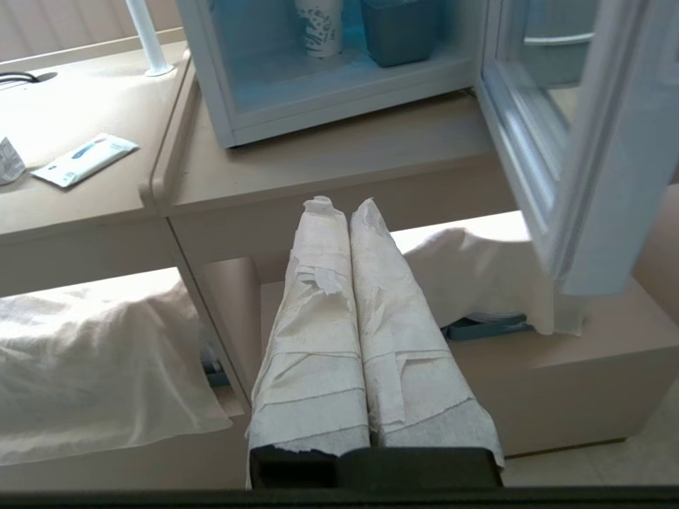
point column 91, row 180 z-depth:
58.3cm
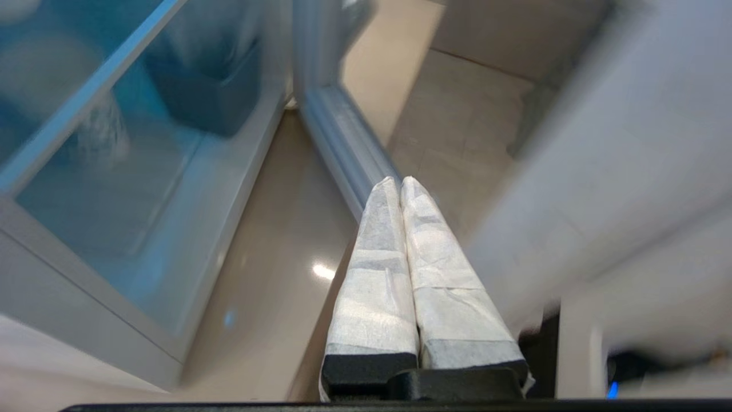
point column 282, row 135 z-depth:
49.3cm
